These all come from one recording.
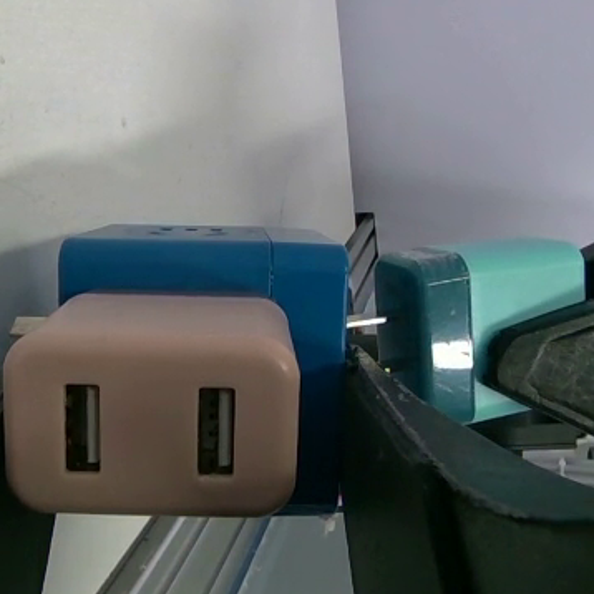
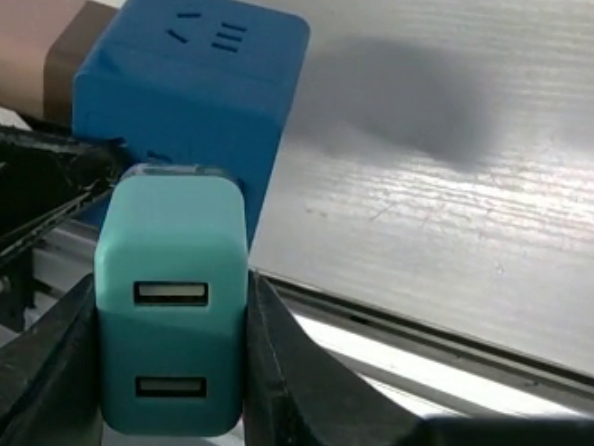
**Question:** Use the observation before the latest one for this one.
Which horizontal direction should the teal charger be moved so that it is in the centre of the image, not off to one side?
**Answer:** left

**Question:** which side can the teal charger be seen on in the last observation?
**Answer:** left

